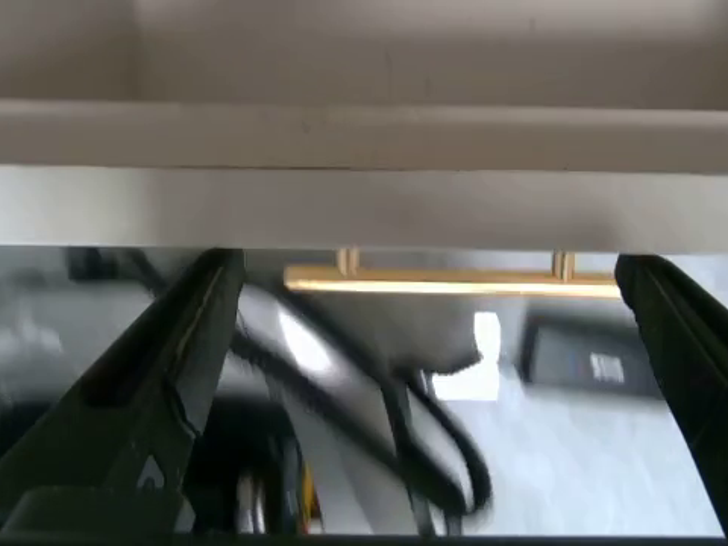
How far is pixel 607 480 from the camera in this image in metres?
0.719

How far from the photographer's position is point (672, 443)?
0.696m

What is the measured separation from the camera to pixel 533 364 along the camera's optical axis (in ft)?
2.250

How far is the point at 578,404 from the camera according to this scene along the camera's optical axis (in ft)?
2.283

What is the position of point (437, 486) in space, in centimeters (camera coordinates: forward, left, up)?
(49.2, -7.4, -21.4)

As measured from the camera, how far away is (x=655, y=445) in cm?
69.8

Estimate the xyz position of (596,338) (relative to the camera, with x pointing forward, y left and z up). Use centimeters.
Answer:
(66.7, -32.4, -9.2)

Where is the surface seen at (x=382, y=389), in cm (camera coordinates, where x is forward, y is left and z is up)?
(47.6, -1.9, -11.1)

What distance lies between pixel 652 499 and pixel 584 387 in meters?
0.214

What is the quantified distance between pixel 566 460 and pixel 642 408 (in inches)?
5.27

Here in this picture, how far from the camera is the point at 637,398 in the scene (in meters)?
0.684

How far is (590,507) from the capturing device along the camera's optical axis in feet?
2.403

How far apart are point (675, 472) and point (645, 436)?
0.078m

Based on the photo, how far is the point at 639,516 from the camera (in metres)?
0.727

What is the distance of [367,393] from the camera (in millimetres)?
469
